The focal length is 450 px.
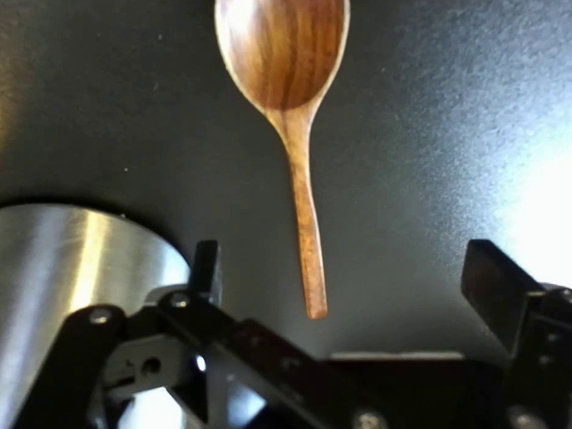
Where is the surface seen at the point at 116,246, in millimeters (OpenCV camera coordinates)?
(-80, 15, 207)

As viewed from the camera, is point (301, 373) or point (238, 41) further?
point (238, 41)

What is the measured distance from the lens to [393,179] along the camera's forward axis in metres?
0.216

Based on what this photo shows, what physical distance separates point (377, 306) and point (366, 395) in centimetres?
23.8

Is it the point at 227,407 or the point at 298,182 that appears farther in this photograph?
the point at 298,182

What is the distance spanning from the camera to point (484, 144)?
20.5 centimetres

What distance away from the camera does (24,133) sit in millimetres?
178

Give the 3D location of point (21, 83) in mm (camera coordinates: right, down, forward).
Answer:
(-98, -49, 161)

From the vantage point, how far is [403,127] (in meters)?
0.193

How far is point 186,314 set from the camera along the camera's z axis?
10.9 centimetres

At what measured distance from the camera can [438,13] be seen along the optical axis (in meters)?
0.158

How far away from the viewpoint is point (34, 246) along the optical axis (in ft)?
0.627

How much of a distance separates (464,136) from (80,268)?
0.579 feet

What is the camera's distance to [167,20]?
0.150m

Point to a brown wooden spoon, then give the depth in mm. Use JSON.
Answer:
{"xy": [284, 49], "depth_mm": 155}

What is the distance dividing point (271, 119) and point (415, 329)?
229 mm

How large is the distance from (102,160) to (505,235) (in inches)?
8.45

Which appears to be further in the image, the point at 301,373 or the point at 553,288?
the point at 553,288
